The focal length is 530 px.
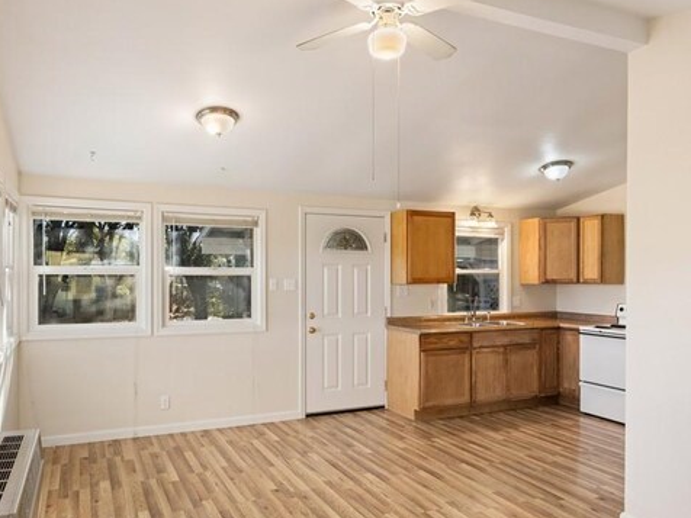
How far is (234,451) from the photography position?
4029 millimetres

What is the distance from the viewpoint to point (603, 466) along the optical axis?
384 cm

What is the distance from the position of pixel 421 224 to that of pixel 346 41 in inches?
110

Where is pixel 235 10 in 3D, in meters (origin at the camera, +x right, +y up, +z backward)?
(-0.53, 1.18, -2.53)

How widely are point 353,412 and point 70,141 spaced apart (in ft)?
11.6

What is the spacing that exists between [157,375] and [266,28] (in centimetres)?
310

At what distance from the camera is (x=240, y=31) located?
2.68 metres

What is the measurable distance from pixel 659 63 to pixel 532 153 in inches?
75.3

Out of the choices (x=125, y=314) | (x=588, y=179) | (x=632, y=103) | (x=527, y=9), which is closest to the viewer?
(x=527, y=9)

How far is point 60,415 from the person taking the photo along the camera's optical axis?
4133mm

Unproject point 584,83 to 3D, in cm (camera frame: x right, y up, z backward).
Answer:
(156, 115, -359)

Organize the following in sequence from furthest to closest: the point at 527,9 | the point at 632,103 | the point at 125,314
the point at 125,314 > the point at 632,103 > the point at 527,9

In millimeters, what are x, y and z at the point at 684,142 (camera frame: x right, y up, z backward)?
(1634, 558, -2658)

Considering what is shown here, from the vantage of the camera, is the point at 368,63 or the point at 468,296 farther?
the point at 468,296

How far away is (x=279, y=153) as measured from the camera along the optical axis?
420 centimetres

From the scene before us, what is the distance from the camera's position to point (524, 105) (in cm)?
379

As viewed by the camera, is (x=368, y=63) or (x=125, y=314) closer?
(x=368, y=63)

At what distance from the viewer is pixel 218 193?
15.7ft

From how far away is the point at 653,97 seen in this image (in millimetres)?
2799

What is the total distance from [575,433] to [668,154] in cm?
288

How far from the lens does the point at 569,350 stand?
572 cm

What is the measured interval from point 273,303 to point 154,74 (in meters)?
2.54
